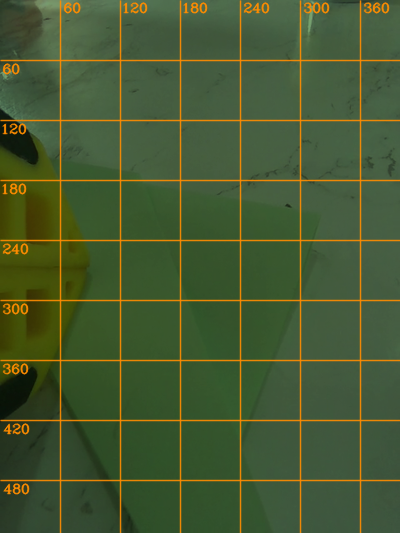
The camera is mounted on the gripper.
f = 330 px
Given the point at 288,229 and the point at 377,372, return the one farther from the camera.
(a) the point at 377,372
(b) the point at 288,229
b
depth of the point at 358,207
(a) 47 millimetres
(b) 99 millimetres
b
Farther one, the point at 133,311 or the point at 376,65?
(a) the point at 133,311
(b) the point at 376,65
b
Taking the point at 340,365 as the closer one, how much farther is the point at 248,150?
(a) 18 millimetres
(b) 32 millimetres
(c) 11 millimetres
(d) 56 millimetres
d
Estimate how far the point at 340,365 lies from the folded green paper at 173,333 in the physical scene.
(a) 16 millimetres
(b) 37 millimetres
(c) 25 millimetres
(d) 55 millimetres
b
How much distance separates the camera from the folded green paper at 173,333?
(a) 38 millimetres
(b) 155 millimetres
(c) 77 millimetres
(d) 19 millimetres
c
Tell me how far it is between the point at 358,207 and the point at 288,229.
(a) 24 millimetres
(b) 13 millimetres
a
